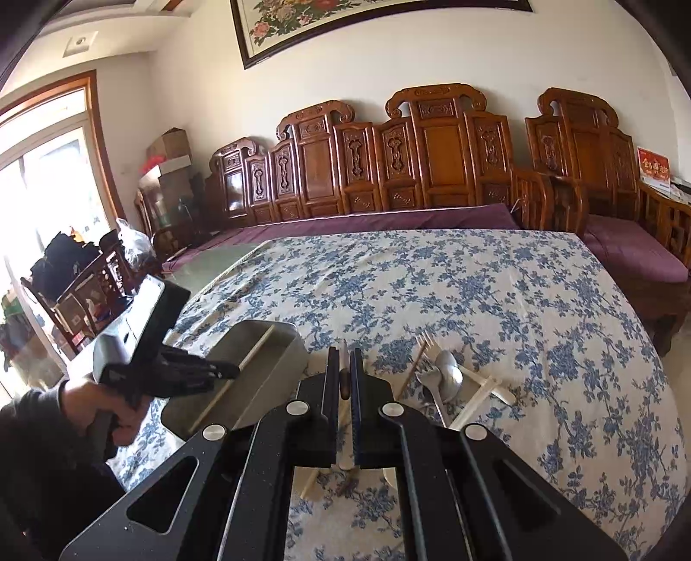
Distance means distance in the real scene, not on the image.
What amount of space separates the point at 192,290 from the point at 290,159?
1.12m

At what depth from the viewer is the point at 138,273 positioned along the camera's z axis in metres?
1.48

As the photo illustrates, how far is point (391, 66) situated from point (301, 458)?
157.9 centimetres

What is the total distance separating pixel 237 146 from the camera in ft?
5.16

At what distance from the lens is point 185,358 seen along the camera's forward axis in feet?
0.89

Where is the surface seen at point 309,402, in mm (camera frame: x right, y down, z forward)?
(-12, 37, 83)

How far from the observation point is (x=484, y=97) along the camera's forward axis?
88.9 centimetres

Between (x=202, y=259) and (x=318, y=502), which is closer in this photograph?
(x=318, y=502)

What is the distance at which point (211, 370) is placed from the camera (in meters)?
0.26

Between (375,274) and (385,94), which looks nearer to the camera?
(375,274)

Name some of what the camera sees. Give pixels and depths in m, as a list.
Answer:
- stick (249, 355): 0.380 m
- tray (277, 367): 0.290 m

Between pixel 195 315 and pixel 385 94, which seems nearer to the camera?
pixel 195 315

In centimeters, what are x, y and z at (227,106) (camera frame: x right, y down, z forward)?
(-84.9, -135.0, 146.4)

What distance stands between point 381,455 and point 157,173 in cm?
223.5

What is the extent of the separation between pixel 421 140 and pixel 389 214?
427 millimetres

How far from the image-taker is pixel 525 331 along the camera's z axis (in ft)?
1.01

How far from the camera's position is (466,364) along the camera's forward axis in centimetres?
29.4

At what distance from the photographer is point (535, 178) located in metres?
0.61
